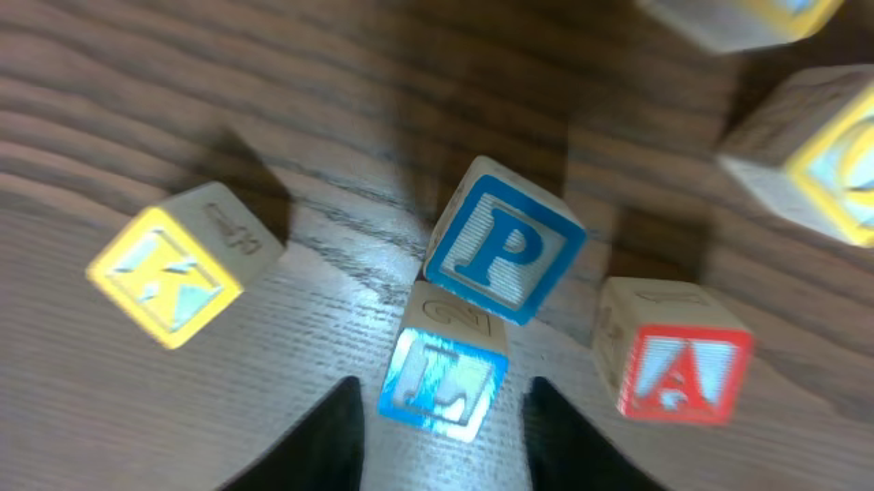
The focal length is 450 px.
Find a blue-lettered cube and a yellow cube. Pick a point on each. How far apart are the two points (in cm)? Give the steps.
Blue-lettered cube: at (447, 366), depth ~ 11.6 cm
Yellow cube: at (796, 152), depth ~ 9.7 cm
Offset in the image plane ~ 9.3 cm
Depth offset = 11.6 - 9.7 = 1.9 cm
Total distance = sqrt(offset in the image plane**2 + depth offset**2) = sqrt(9.3**2 + 1.9**2) = 9.5 cm
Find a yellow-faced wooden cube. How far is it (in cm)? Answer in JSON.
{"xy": [729, 26], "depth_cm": 9.8}
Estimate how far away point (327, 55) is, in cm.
12.2
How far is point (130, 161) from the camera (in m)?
0.135
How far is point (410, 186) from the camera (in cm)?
13.3
